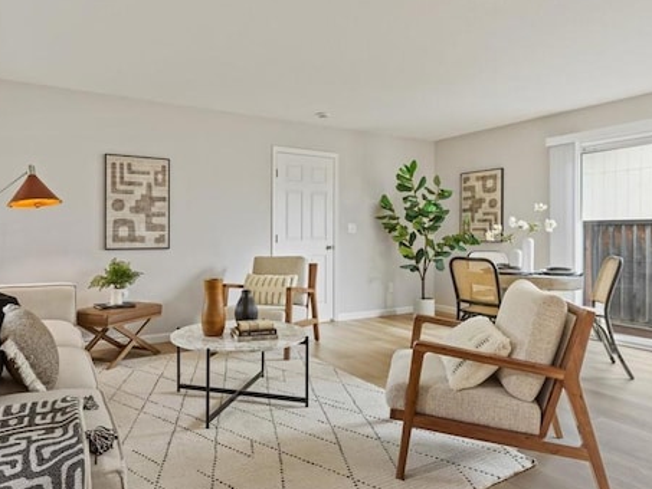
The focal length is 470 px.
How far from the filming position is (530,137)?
5571 mm

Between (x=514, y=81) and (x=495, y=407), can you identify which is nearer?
(x=495, y=407)

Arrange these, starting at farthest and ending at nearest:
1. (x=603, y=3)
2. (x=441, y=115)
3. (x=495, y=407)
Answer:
(x=441, y=115)
(x=603, y=3)
(x=495, y=407)

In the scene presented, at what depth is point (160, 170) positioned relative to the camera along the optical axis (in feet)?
14.6

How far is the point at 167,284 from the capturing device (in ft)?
14.9

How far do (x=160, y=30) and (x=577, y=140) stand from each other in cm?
426

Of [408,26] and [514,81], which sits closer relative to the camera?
[408,26]

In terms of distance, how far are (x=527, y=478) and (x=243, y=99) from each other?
147 inches

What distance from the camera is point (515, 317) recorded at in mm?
2182

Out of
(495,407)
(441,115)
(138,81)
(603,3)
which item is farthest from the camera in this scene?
(441,115)

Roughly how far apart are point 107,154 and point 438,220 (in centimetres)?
390

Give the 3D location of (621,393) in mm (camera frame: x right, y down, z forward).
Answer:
(1949, 991, 3386)

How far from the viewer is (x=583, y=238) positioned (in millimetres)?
5240

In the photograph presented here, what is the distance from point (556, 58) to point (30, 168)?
391 cm

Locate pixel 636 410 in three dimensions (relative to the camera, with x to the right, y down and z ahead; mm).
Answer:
(1850, 996, 3064)

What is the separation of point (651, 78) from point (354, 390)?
3529 mm

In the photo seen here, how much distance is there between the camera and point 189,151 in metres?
4.64

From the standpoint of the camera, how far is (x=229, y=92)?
13.8ft

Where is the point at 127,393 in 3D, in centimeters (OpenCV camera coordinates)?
(-130, 97, 296)

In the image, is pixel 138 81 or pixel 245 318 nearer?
pixel 245 318

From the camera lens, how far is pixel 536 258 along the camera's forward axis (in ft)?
18.2

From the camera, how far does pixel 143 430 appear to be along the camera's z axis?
2421 mm

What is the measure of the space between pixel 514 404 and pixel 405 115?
3831mm
